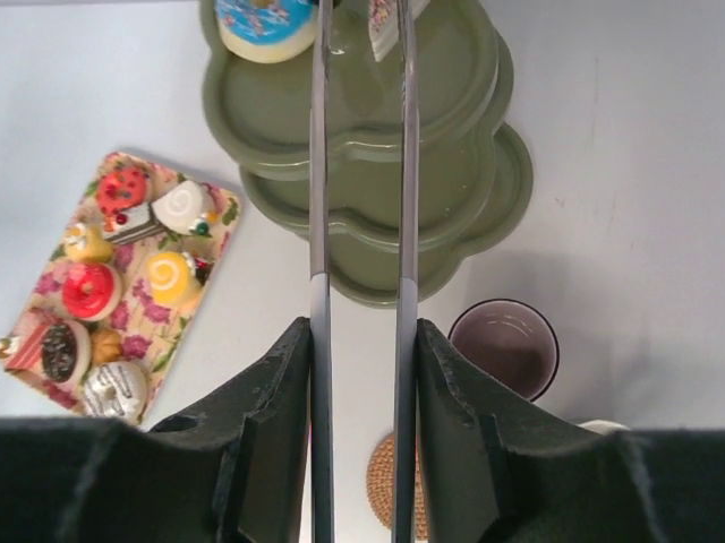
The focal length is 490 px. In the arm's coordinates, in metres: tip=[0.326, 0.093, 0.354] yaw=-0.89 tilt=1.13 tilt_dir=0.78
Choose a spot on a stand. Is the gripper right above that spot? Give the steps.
Stand: pixel (454, 216)
Going straight down, the gripper lands at: (443, 365)
Offset right in the picture ≈ 0.021 m
Offset up in the picture ≈ 0.107 m
Picture right, in the arm's axes = (cos(yaw), sin(yaw)) = (cos(-0.89), sin(-0.89)) = (0.629, -0.777)
Picture up, in the arm's axes = (-sin(yaw), cos(yaw)) = (0.777, 0.629)
Move = offset right · picture right + offset up · picture up = 0.021 · (0.629, -0.777) + 0.107 · (0.777, 0.629) = (0.096, 0.051) m
Target = tip + move = (0.326, 0.093) + (0.096, 0.051) = (0.422, 0.144) m
Length of the move = √(0.096² + 0.051²) = 0.109 m
Lined up (within 0.02 m)? 0.109 ≥ 0.02, so no
